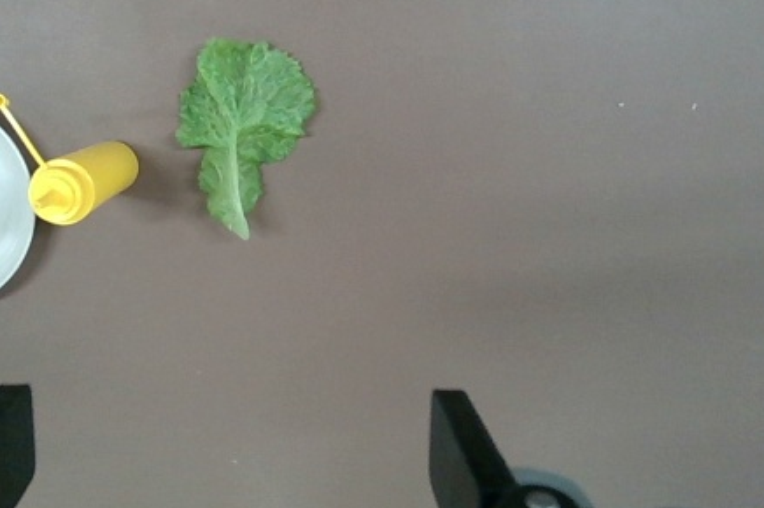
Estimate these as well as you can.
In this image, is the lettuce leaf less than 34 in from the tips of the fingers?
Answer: yes
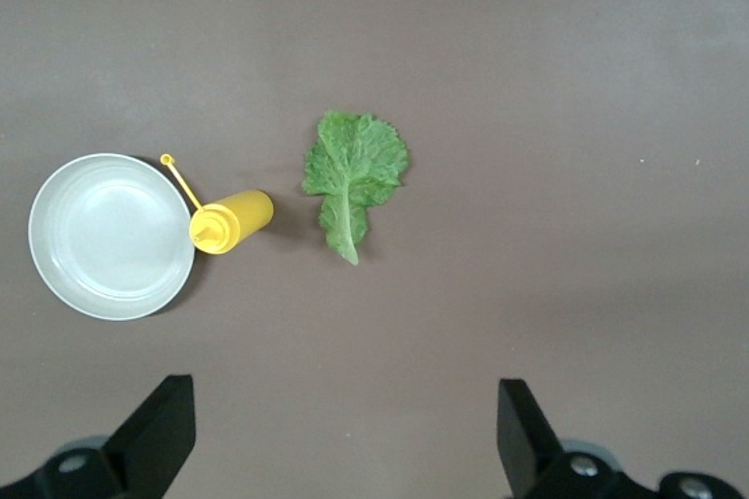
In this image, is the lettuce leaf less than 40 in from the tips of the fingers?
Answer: yes
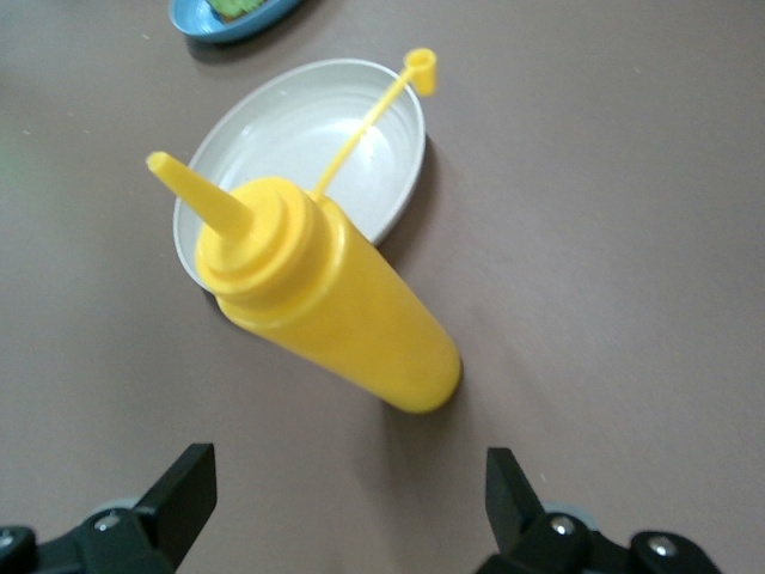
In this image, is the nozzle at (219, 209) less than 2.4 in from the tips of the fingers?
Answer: no
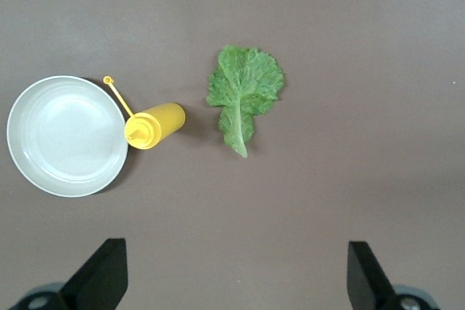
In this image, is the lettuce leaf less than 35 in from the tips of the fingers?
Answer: yes
